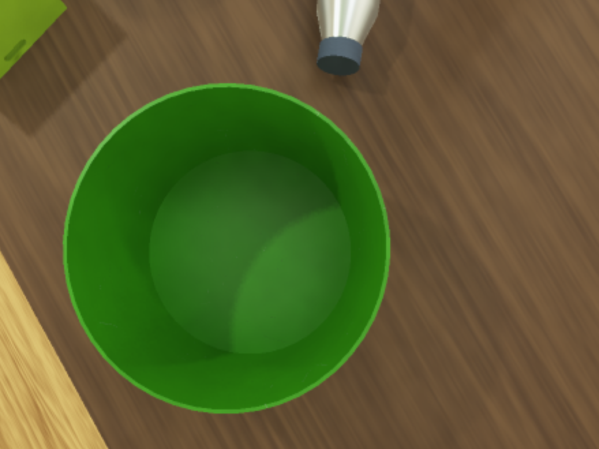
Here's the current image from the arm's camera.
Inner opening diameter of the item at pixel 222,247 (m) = 0.165
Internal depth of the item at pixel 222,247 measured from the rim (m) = 0.103
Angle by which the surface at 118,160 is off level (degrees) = 89
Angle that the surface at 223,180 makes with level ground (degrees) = 0
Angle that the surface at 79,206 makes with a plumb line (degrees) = 1
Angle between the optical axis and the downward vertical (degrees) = 5
